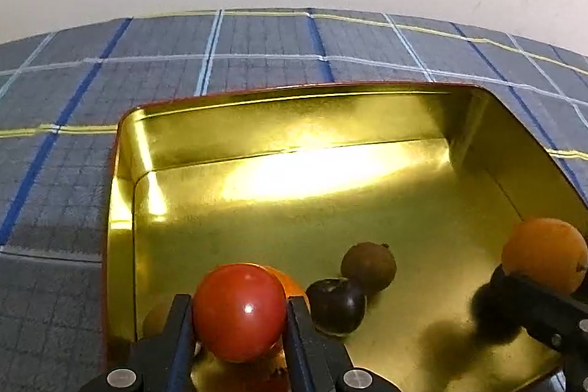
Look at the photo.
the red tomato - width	2.7 cm
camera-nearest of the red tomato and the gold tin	the red tomato
